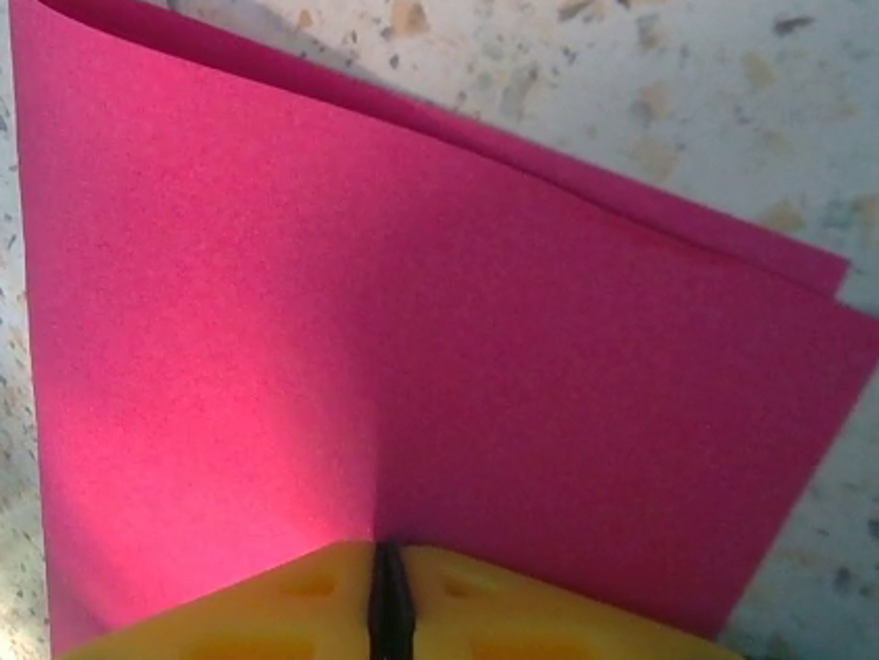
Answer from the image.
end effector tip to the paper at <330, 312> distance (millimetres): 33
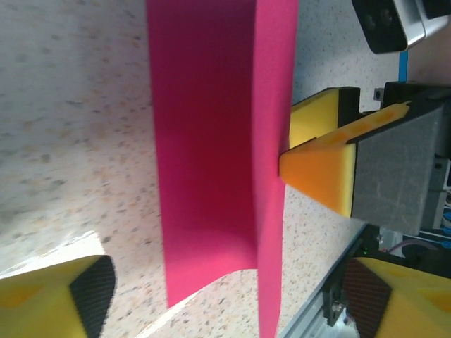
end effector tip to the pink paper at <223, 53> distance (millimetres): 114
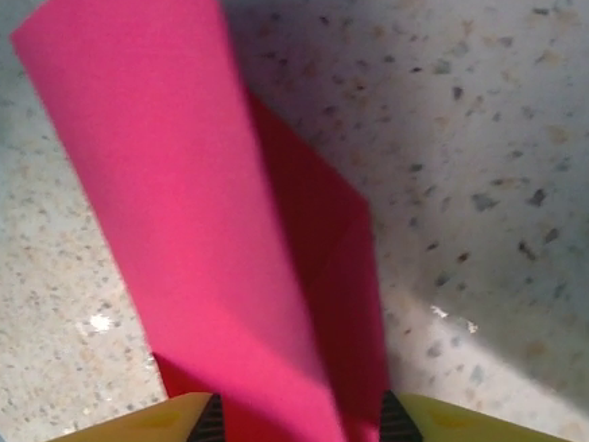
end effector tip to the paper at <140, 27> distance (millimetres): 76
